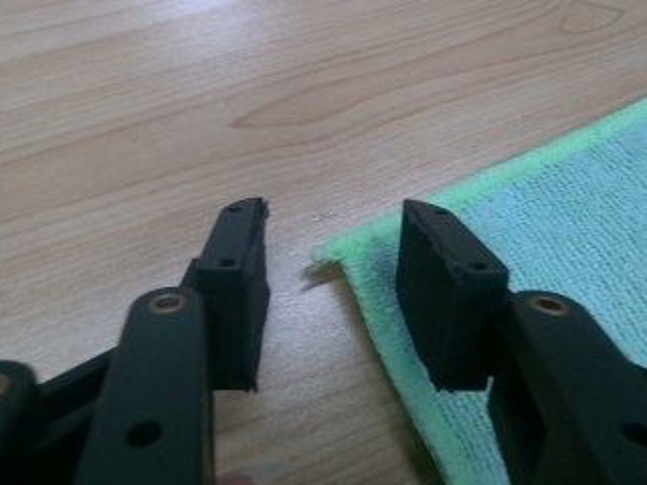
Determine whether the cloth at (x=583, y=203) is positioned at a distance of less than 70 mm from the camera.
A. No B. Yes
A. No
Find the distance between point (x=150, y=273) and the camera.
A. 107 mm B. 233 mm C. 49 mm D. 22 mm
A. 107 mm
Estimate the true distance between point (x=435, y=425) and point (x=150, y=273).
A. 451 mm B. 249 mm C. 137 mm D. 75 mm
D. 75 mm
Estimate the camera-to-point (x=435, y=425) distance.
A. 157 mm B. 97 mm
B. 97 mm
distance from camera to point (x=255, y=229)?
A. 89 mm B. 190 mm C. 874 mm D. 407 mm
A. 89 mm
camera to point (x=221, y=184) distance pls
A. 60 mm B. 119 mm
B. 119 mm
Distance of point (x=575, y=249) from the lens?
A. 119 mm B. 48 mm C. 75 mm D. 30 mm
A. 119 mm
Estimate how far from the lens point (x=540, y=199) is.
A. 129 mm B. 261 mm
A. 129 mm
